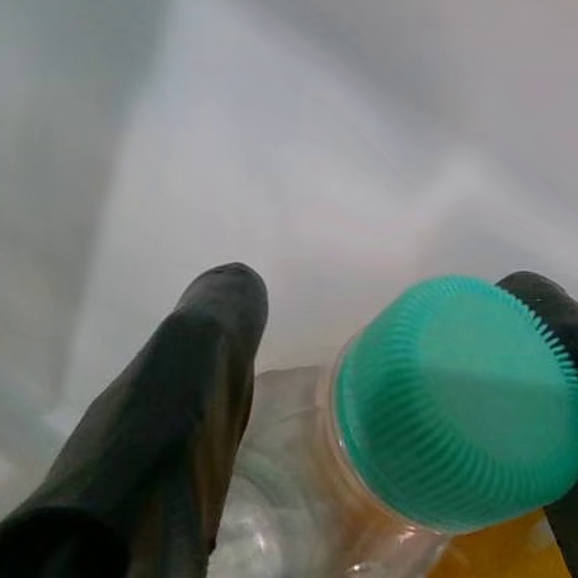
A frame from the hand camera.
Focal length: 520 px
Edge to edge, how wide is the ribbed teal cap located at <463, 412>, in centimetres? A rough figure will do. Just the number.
3
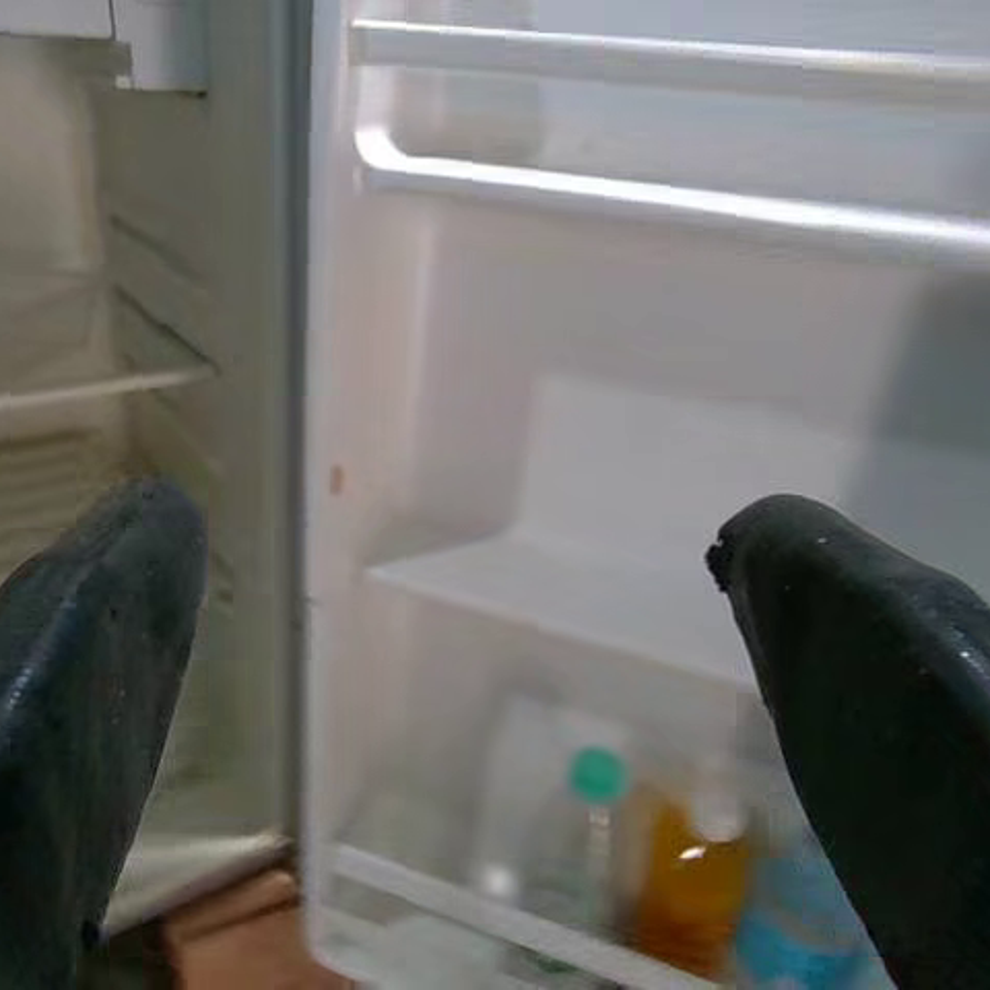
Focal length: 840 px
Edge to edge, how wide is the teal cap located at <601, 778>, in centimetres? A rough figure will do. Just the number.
3
